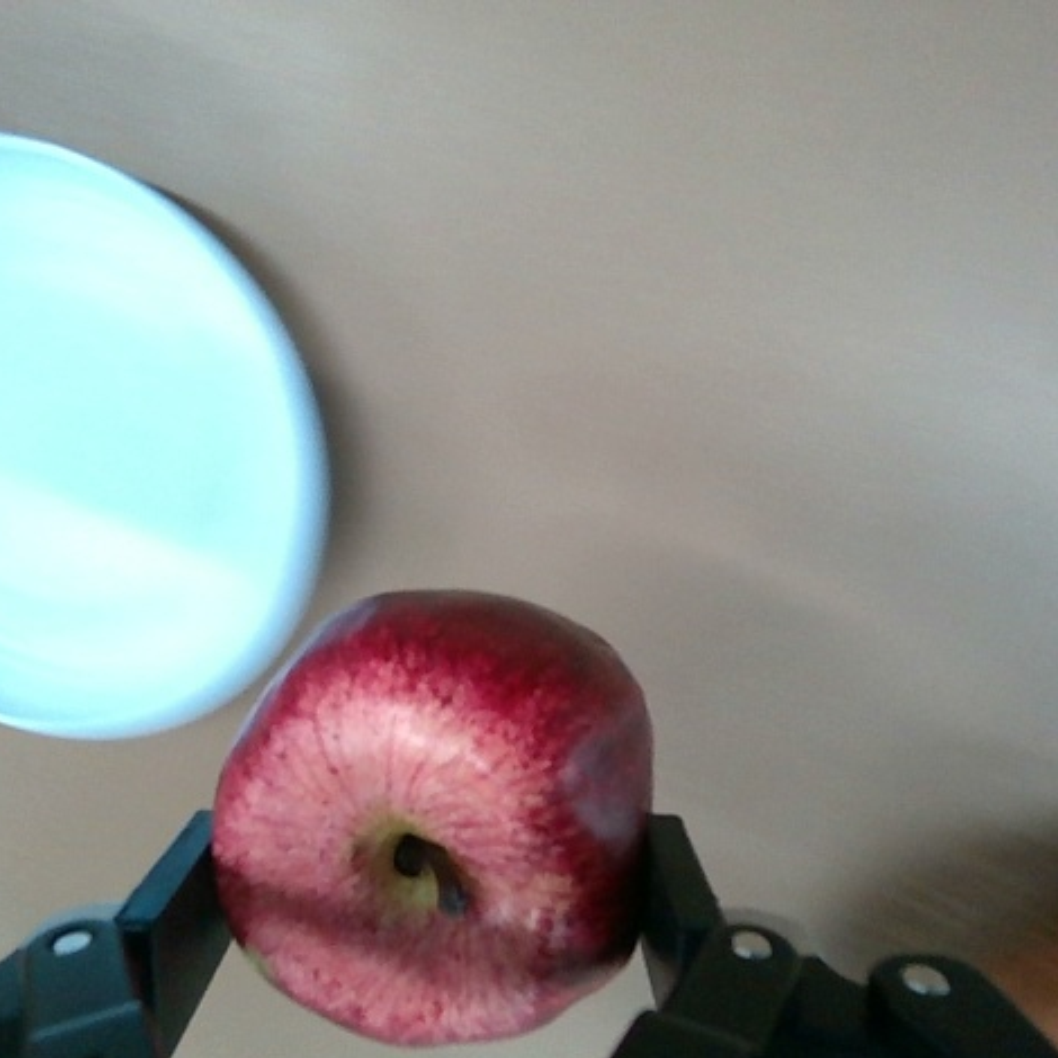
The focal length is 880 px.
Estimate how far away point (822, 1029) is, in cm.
10.3
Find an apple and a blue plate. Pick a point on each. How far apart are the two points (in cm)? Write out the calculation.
Apple: at (435, 782), depth: about 12.6 cm
Blue plate: at (46, 473), depth: about 30.3 cm
Gap in the image plane: about 15.9 cm
Depth gap = 30.3 - 12.6 = 17.7 cm
Total distance = sqrt(gap in the image plane^2 + depth gap^2) = sqrt(15.9^2 + 17.7^2) = 23.8 cm
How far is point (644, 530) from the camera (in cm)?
29.3
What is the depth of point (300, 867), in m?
0.132
